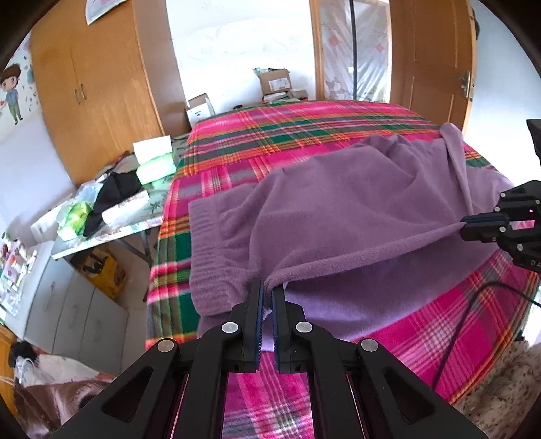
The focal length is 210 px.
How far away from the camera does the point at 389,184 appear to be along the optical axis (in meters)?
0.19

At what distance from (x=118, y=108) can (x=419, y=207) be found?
1.20m

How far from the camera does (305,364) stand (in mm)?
64

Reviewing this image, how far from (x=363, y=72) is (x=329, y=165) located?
6.285ft

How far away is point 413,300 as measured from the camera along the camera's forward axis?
128 mm

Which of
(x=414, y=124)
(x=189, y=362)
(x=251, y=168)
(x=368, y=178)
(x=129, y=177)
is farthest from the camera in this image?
(x=129, y=177)

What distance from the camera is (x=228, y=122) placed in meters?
0.47

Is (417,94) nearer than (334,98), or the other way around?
(417,94)

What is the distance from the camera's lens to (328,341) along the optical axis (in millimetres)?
69

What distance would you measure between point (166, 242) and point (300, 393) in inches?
7.66

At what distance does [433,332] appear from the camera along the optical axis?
11.7 cm

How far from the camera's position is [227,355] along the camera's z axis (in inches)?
2.61

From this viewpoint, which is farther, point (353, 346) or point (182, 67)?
point (182, 67)

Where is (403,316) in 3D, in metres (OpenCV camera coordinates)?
(0.106, 0.066, 0.130)

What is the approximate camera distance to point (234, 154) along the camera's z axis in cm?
33.3

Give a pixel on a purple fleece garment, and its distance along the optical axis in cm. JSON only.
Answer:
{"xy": [355, 216], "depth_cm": 16.0}

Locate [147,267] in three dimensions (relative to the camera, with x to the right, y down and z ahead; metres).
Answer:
(-0.697, 0.204, 1.032)

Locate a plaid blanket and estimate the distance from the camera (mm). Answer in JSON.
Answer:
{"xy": [304, 135], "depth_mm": 364}

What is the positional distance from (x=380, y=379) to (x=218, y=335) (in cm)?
6.1
